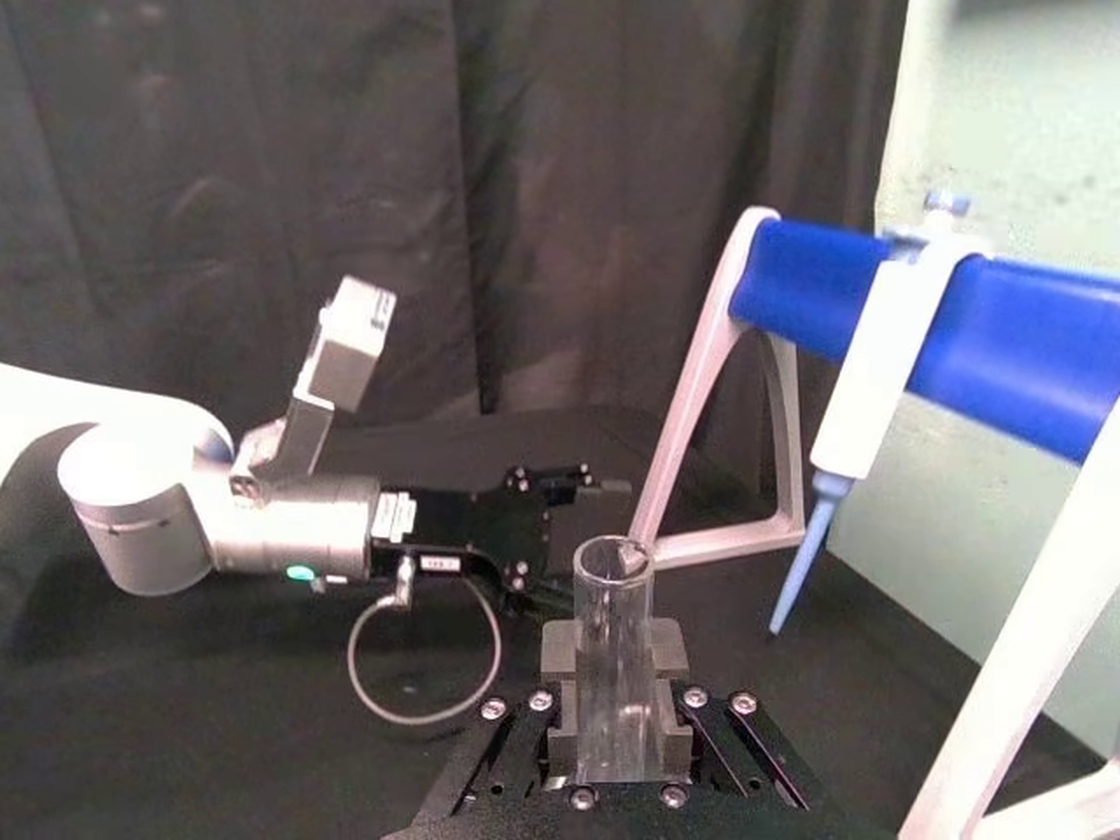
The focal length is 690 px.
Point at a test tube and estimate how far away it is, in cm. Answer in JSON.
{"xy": [613, 567], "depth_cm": 14.1}
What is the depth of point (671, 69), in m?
0.745
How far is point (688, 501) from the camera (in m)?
0.652
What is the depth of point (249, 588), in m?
0.507
